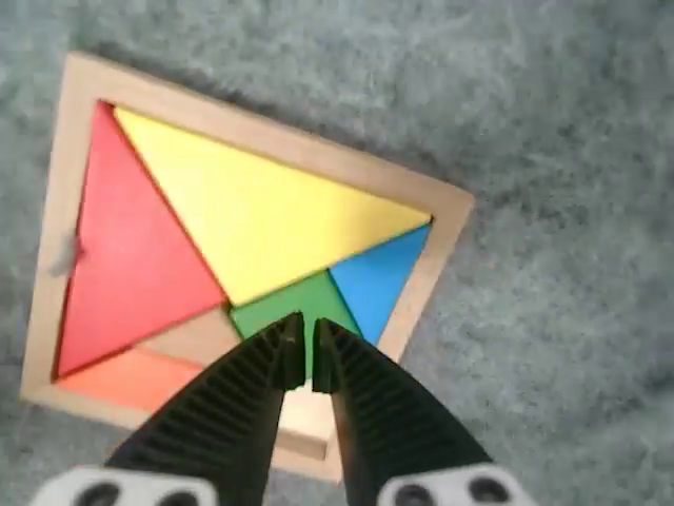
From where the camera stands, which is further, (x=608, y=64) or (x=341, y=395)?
(x=608, y=64)

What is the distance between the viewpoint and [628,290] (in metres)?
0.162

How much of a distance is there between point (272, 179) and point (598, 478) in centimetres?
17.2

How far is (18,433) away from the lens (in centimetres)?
18.6

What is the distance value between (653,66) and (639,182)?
0.112 feet

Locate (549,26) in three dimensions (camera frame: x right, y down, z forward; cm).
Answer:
(5.6, -6.3, 13.2)

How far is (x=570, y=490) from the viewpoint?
0.192 m

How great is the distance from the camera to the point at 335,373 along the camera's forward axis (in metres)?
0.105

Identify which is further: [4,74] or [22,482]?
[22,482]

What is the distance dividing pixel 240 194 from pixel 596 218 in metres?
0.113

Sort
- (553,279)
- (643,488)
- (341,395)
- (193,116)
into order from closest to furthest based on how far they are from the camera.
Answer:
(341,395) → (193,116) → (553,279) → (643,488)

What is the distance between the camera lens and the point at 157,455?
7.9 cm

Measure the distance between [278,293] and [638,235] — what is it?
119mm

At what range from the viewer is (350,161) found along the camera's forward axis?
0.140 m

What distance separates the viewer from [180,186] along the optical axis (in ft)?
0.470

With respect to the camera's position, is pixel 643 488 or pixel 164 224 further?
pixel 643 488

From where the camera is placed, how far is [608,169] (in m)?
0.147

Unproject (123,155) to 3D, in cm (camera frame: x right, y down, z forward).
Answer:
(-6.5, -2.9, 13.9)

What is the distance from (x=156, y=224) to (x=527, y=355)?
13.4 centimetres

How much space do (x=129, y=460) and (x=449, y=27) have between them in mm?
128

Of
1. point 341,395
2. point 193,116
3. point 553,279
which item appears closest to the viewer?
point 341,395

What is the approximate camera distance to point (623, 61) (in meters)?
0.136

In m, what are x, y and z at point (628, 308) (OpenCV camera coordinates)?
(0.097, 0.019, 0.164)
